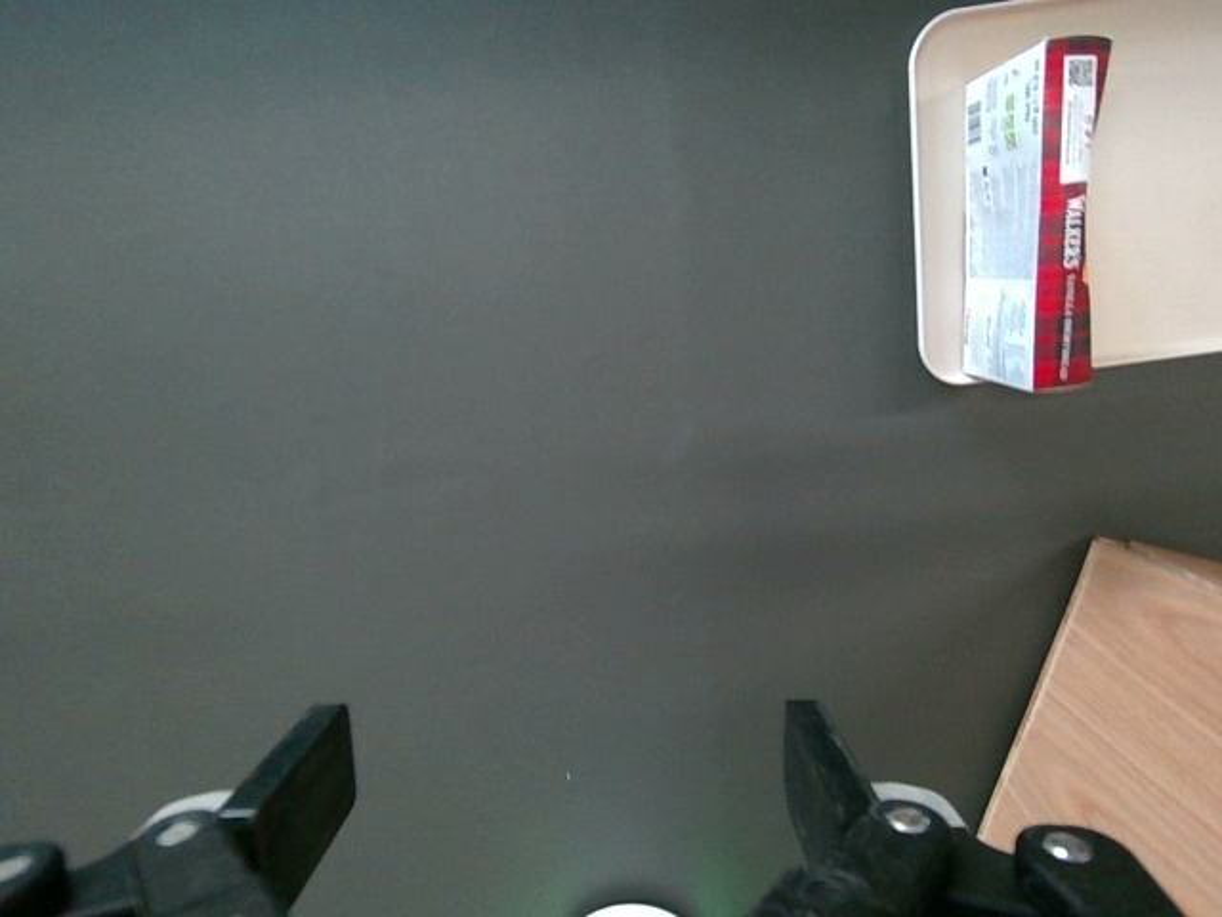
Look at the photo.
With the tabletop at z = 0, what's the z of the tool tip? 440 millimeters
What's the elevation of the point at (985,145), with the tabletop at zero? 19 millimeters
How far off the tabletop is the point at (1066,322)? 104 millimeters
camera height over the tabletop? 586 millimeters
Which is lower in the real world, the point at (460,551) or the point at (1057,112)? the point at (460,551)
